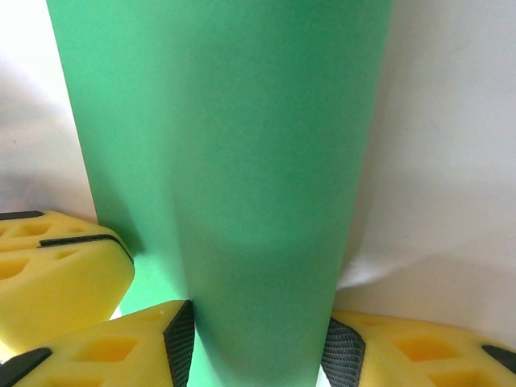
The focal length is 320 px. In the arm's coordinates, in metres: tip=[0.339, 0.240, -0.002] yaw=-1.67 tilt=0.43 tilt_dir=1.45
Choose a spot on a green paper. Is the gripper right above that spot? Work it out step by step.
Green paper: pixel (222, 112)
Spot straight below the gripper: (264, 314)
Offset right in the image ≈ -0.001 m
Offset up in the image ≈ 0.060 m
Image right, in the arm's axes = (cos(yaw), sin(yaw)) = (cos(-1.67), sin(-1.67)) = (-0.099, -0.995)
Image up, in the arm's axes = (-sin(yaw), cos(yaw)) = (0.995, -0.099)
Move = offset right · image right + offset up · image up = -0.001 · (-0.099, -0.995) + 0.060 · (0.995, -0.099) = (0.060, -0.005) m
New position = tip + move = (0.339, 0.240) + (0.060, -0.005) = (0.399, 0.235) m
Length of the move = √(0.060² + (-0.005)²) = 0.060 m
Lined up (within 0.02 m)? 0.060 ≥ 0.02, so no
